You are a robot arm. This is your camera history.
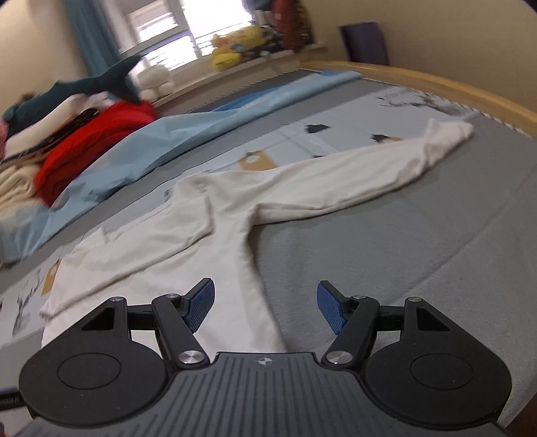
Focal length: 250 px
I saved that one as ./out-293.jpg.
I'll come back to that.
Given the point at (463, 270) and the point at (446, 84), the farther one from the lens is the point at (446, 84).
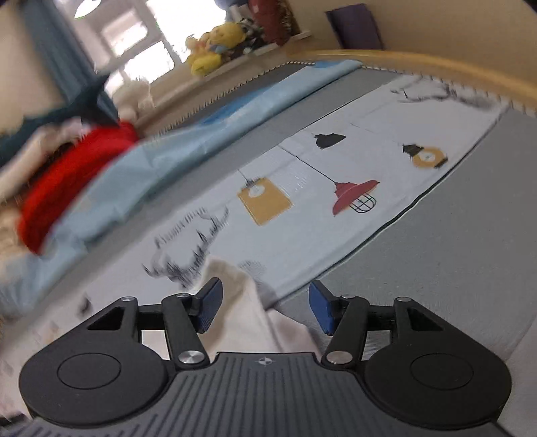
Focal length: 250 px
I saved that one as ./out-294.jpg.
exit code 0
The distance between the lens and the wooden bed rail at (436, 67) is 0.422 meters.
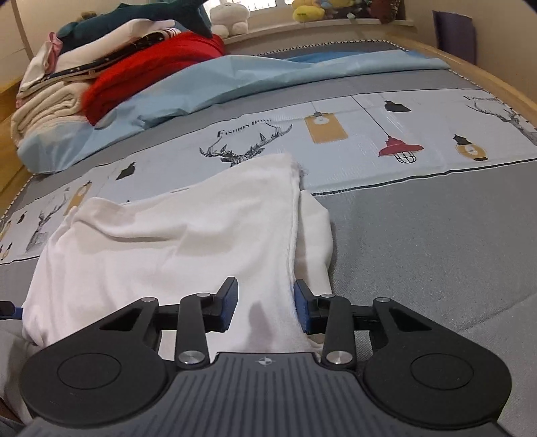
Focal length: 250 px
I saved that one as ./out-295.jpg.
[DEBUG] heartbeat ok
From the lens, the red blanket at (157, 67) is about 0.654 meters away.
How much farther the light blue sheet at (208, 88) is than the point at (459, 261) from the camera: 0.464 meters.
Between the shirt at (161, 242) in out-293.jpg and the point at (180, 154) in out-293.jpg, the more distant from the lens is the point at (180, 154) in out-293.jpg.
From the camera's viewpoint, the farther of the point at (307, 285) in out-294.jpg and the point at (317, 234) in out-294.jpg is the point at (317, 234) in out-294.jpg.
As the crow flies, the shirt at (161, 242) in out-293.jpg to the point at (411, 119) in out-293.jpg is 0.573 meters.
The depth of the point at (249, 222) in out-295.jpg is 0.233 meters.
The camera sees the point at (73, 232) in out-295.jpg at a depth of 0.328 meters.
